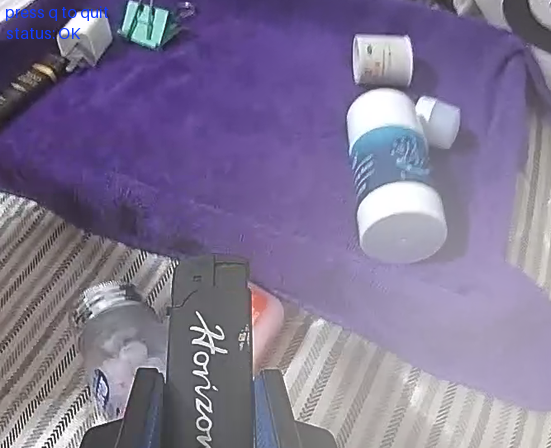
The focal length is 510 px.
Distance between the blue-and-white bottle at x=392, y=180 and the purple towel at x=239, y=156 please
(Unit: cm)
8.7 cm

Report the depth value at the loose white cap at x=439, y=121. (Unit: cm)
24.4 cm

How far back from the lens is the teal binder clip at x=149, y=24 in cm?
31.6 cm

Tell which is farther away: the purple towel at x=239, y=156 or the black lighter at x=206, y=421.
the purple towel

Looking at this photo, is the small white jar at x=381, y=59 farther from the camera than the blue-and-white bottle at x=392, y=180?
yes

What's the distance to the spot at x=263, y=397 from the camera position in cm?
10.5 cm

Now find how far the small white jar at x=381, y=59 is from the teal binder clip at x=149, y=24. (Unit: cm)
15.5 cm

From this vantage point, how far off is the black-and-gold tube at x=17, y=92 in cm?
28.6 cm

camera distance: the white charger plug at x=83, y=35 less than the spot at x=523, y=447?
no

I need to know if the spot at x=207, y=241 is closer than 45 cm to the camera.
yes

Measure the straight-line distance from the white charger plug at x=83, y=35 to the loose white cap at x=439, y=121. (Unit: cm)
22.3 cm

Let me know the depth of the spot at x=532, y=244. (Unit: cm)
22.5 cm

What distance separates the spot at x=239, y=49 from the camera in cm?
31.7 cm

